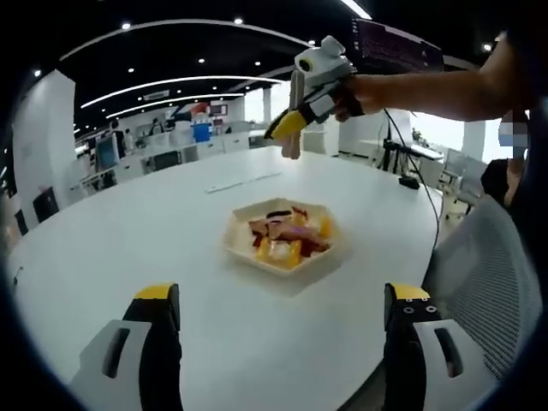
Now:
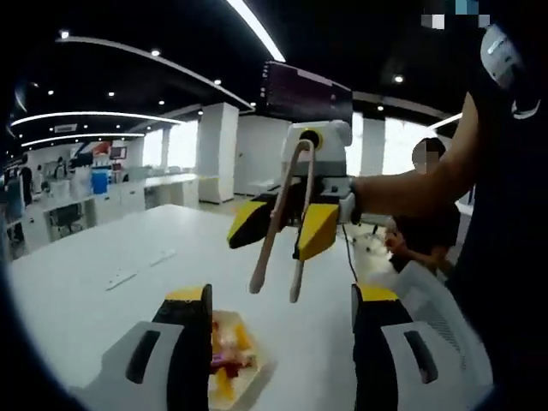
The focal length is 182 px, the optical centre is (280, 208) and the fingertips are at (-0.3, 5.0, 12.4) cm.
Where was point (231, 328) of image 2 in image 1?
[318, 218]
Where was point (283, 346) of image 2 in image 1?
[361, 244]
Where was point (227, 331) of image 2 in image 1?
[313, 220]
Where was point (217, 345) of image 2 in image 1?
[302, 225]
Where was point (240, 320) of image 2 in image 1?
[327, 213]
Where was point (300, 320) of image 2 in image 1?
[381, 231]
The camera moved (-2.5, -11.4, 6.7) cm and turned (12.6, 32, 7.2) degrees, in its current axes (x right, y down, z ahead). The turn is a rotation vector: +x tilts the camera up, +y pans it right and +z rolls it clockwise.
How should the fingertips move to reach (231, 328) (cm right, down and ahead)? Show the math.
Same point in image 1: (318, 218)
Lens distortion: too large to triangulate
Depth ≈ 27.0 cm
Right of the camera ≈ -9.0 cm
Down from the camera ≈ 22.0 cm
From the fingertips = (right, down, depth) − fingertips = (-9.0, 22.0, 27.0) − (-0.3, 5.0, 12.4) = (-8.7, 17.0, 14.6) cm
Is that point where the fingertips would close? no
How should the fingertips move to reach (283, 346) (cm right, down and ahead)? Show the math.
Same point in image 1: (361, 244)
Lens distortion: too large to triangulate
Depth ≈ 25.2 cm
Right of the camera ≈ 0.6 cm
Down from the camera ≈ 24.4 cm
From the fingertips = (right, down, depth) − fingertips = (0.6, 24.4, 25.2) − (-0.3, 5.0, 12.4) = (0.9, 19.4, 12.8) cm
Is that point where the fingertips would close? no
